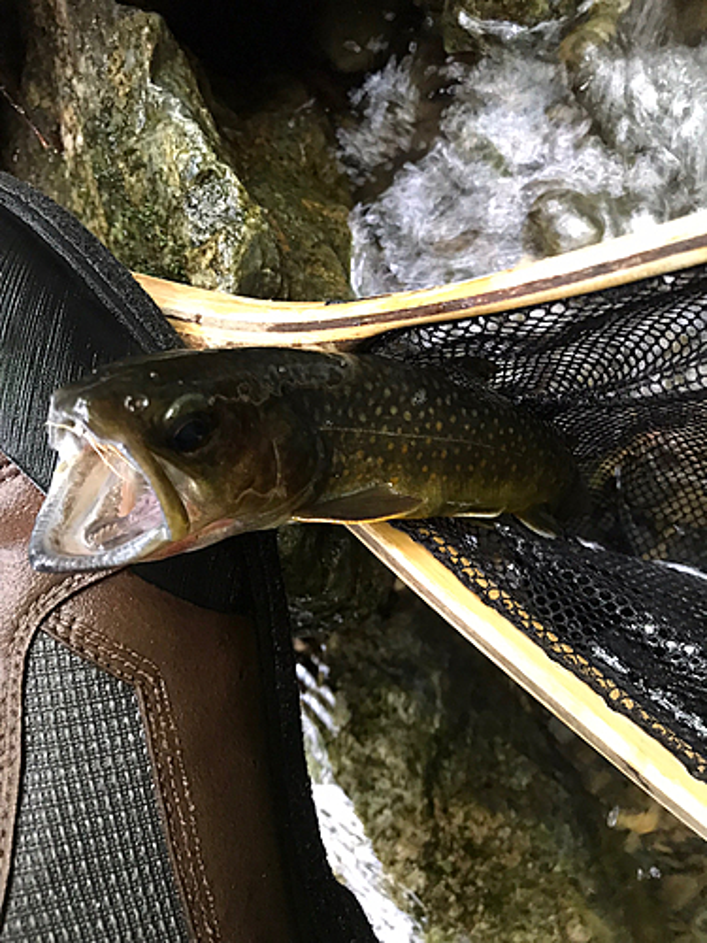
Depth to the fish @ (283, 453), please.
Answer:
Estimated at 34.9 centimeters.
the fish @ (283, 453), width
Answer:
Looks like 5.8 centimeters.
